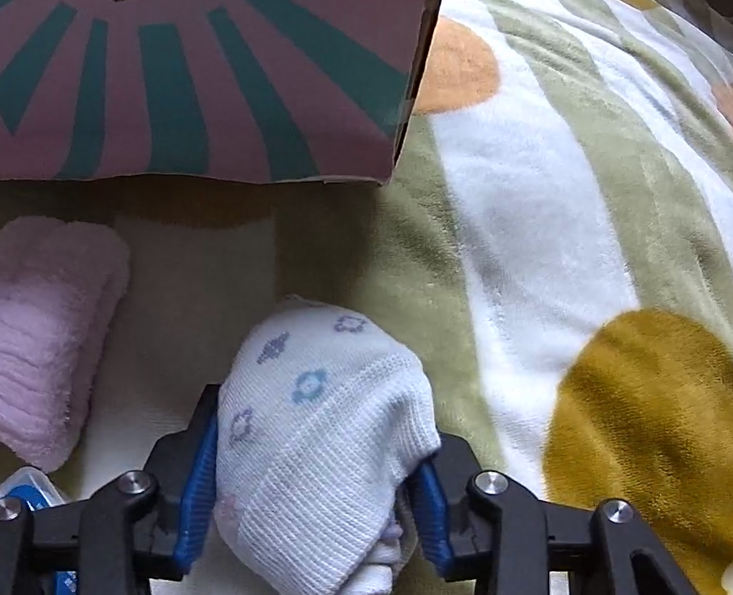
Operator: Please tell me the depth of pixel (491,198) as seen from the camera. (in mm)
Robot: 176
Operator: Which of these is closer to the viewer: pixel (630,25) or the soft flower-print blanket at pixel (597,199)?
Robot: soft flower-print blanket at pixel (597,199)
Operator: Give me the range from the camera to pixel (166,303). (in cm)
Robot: 14
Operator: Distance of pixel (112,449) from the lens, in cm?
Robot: 12
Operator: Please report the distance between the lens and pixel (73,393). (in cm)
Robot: 11
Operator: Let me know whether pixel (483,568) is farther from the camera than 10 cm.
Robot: Nope
